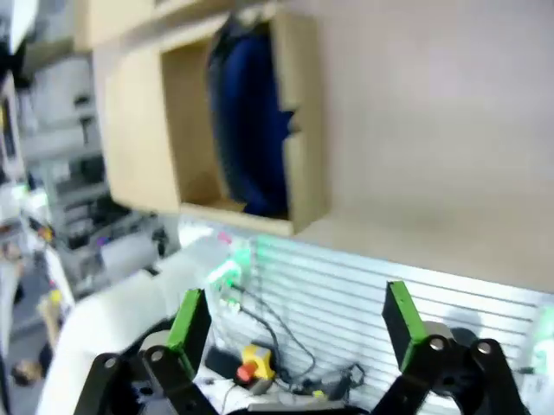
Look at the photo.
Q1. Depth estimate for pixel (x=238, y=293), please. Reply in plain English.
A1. The distance between the lens and pixel (x=238, y=293) is 71.2 centimeters.

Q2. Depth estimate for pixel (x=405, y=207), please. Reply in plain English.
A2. The distance between the lens and pixel (x=405, y=207) is 33.1 centimeters.

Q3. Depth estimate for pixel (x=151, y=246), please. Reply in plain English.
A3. The distance between the lens and pixel (x=151, y=246) is 230.7 centimeters.

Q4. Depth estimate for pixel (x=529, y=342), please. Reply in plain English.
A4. The distance between the lens and pixel (x=529, y=342) is 38.5 centimeters.

